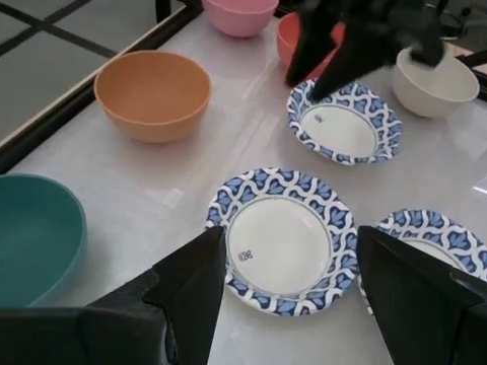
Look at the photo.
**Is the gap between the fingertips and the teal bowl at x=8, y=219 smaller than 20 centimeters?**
no

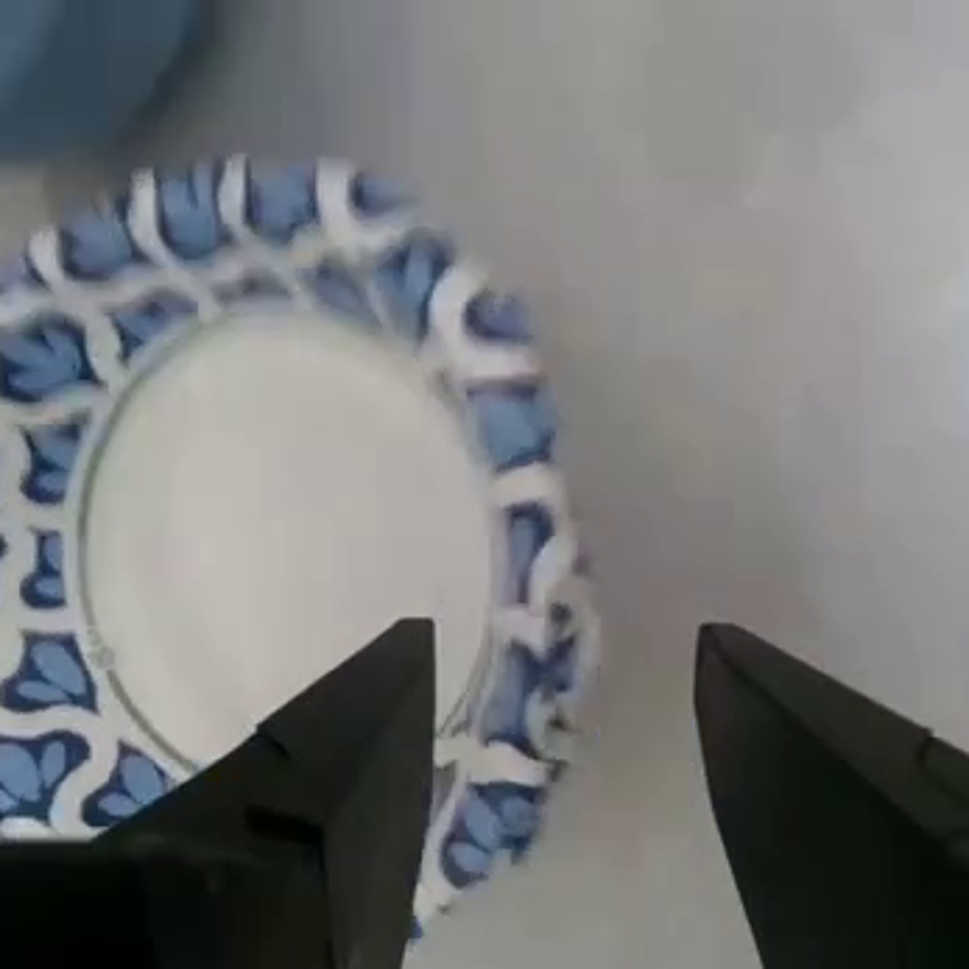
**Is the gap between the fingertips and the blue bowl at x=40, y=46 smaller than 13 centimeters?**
no

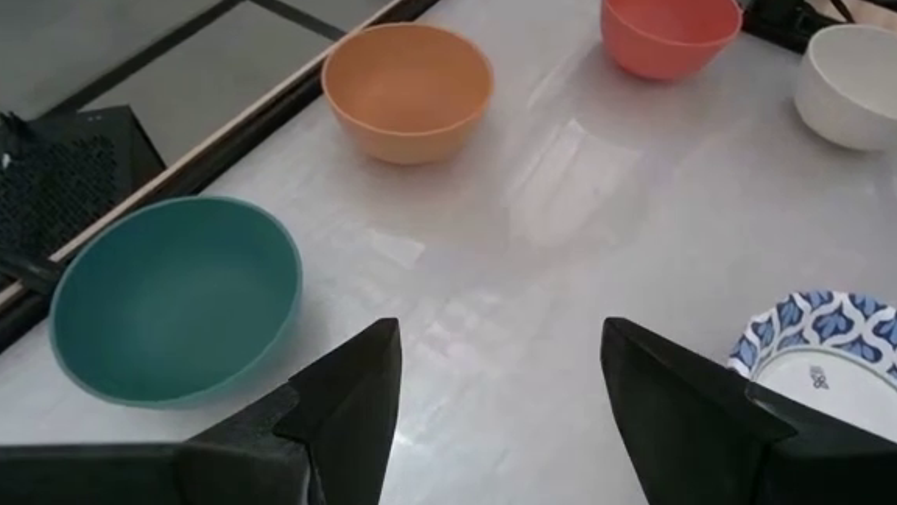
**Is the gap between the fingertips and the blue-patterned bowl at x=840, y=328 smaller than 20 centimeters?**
no

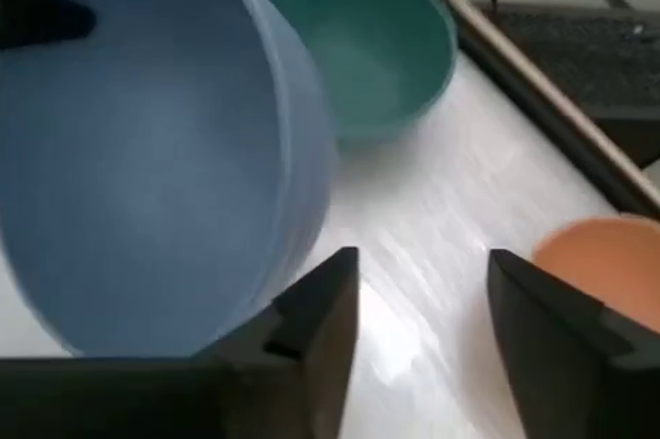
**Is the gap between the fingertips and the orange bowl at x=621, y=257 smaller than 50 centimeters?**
yes

